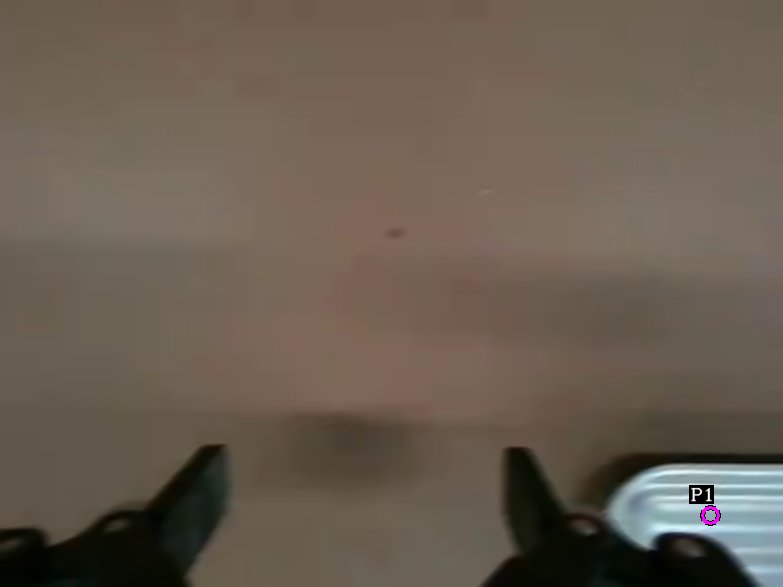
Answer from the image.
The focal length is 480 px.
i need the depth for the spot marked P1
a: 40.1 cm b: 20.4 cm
b
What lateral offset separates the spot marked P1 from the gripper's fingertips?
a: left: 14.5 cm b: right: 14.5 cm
b
